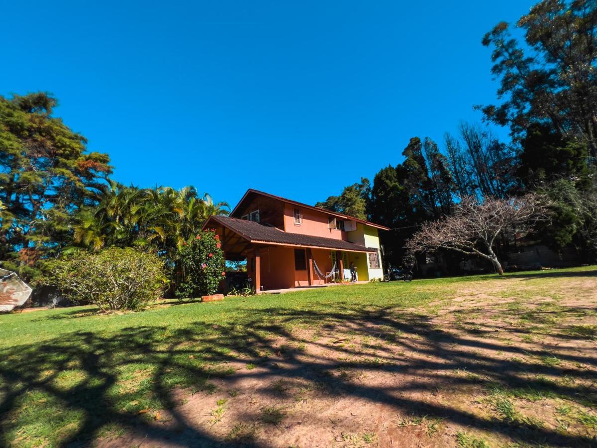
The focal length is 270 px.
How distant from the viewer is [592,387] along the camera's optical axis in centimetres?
194

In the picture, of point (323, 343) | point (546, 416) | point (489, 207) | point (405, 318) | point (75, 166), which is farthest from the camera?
point (75, 166)

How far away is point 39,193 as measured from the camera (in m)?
18.9

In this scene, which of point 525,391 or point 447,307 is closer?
point 525,391

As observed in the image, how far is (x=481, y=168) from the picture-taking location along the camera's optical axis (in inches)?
992

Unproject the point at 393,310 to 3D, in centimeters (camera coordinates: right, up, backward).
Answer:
(192, -175, -538)

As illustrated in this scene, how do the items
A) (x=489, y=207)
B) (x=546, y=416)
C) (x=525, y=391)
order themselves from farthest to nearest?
1. (x=489, y=207)
2. (x=525, y=391)
3. (x=546, y=416)

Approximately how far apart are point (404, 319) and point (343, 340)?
1500 mm

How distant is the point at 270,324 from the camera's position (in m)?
4.75

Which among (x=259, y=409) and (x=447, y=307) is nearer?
(x=259, y=409)

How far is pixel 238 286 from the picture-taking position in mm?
14242

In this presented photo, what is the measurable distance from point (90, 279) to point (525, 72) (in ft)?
95.1

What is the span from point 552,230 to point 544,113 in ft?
31.3

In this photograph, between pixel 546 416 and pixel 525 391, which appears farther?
pixel 525 391

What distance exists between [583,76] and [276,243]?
21270 millimetres

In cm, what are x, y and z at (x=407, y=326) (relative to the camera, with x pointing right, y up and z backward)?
(167, -156, -406)

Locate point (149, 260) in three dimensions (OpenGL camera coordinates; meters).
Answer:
(-5.28, -1.28, -9.47)

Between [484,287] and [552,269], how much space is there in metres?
14.3

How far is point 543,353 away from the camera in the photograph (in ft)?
8.46

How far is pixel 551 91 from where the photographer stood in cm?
1869

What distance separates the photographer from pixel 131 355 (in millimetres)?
3498

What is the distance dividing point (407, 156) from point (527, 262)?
14323 mm

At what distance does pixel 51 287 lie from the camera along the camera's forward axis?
17.1 meters
